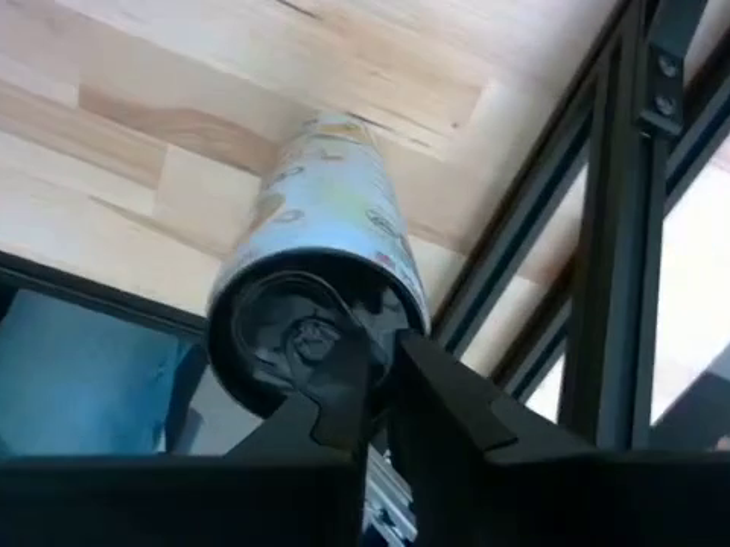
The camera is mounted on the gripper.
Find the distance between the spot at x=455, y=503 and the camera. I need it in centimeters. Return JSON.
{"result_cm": 6.6}
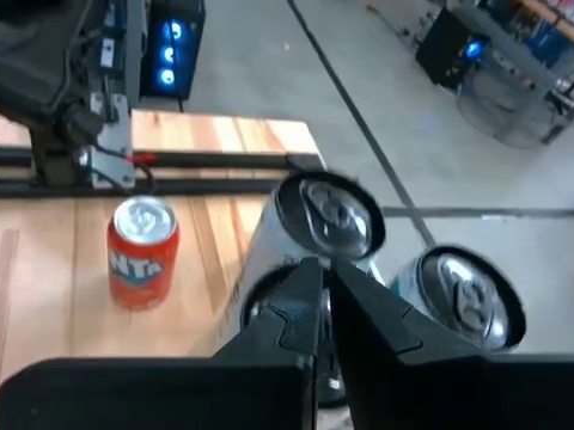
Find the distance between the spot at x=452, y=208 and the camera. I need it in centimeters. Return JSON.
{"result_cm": 208.2}
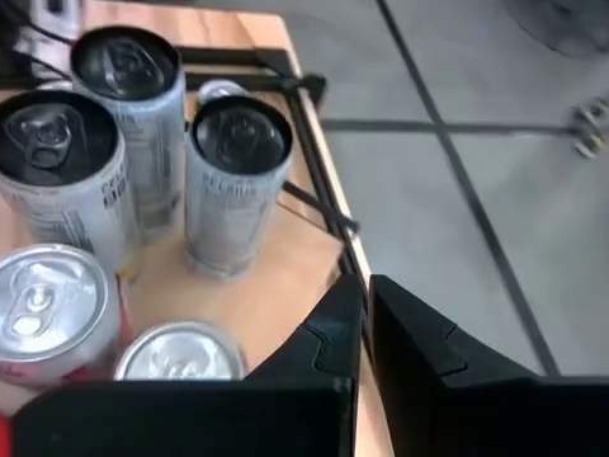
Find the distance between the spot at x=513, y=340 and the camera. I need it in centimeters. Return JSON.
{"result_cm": 148.4}
